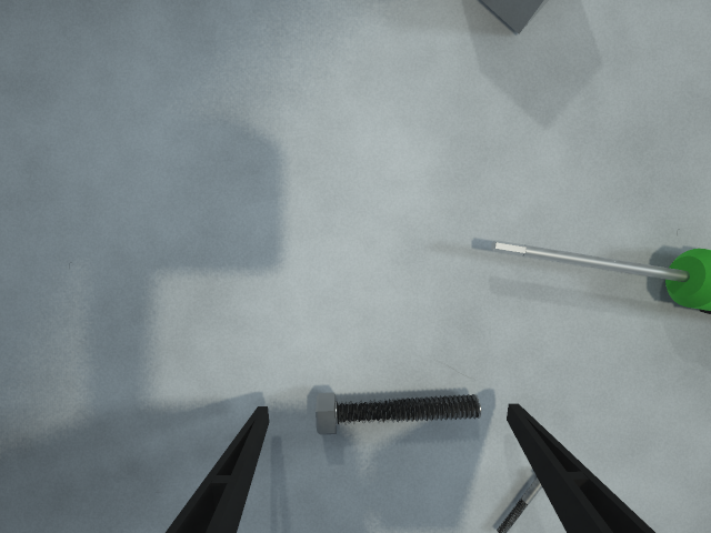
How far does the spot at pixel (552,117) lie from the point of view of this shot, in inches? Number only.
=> 4.8
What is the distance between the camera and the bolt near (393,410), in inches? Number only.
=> 4.6
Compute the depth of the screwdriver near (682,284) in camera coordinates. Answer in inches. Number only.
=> 4.5
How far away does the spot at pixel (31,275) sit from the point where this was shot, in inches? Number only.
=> 4.8
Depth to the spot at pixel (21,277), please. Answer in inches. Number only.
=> 4.8
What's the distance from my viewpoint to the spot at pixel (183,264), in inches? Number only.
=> 4.8
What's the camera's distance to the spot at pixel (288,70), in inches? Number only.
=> 4.8
